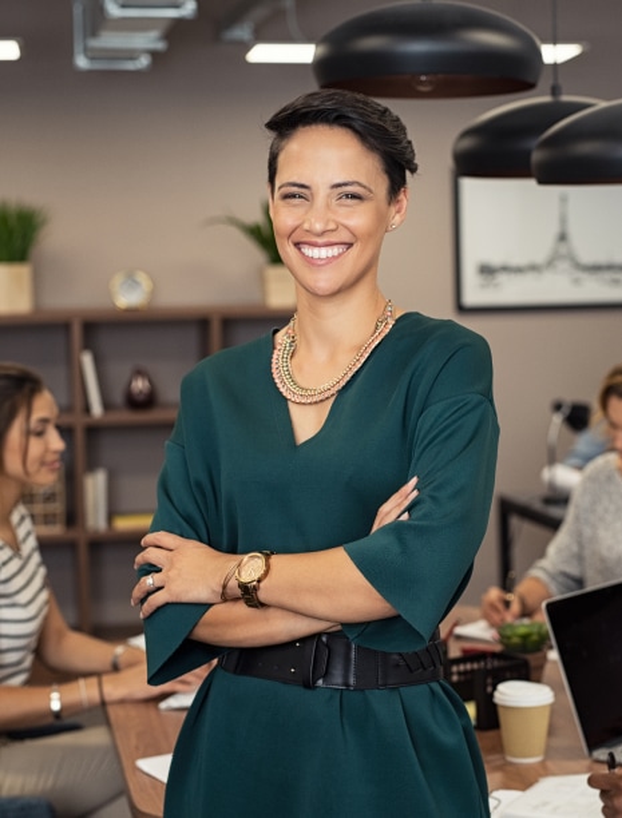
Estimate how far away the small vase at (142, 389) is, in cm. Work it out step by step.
Edges: (140, 368), (140, 409)
Actual span ~ 19.3 cm
Span in the image = 409 - 368 = 41 px
Focal length ~ 1340 px
Depth = focal length * actual span / span in the image = 1340 * 19.3 / 41 = 630.8 cm
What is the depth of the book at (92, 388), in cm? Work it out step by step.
Edges: (85, 349), (98, 418)
Actual span ~ 31.8 cm
Span in the image = sqrt((98 - 85)**2 + (418 - 349)**2) = 70 px
Depth = focal length * actual span / span in the image = 1340 * 31.8 / 70 = 608.7 cm
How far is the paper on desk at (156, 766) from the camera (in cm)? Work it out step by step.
Edges: (135, 763), (171, 763)
Actual span ~ 6.4 cm
Span in the image = 171 - 135 = 36 px
Depth = focal length * actual span / span in the image = 1340 * 6.4 / 36 = 238.2 cm
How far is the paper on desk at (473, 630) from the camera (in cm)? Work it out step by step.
Edges: (454, 629), (498, 634)
Actual span ~ 11.2 cm
Span in the image = sqrt((498 - 454)**2 + (634 - 629)**2) = 44 px
Depth = focal length * actual span / span in the image = 1340 * 11.2 / 44 = 341.1 cm
